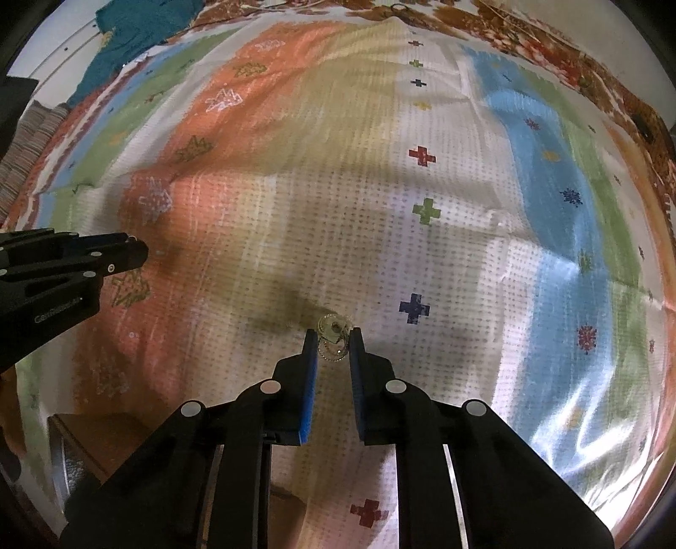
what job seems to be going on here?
picking up a small shiny round object
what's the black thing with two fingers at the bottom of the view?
it's a robot-style gripper.
What is the Euclidean distance between pixel column 223, row 313 and the spot at column 334, row 334, in cm? Just the number.
6.5
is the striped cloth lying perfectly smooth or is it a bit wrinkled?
it's a bit wrinkled.
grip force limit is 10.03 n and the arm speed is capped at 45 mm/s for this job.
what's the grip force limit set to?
the grip force limit is 10.03 n.
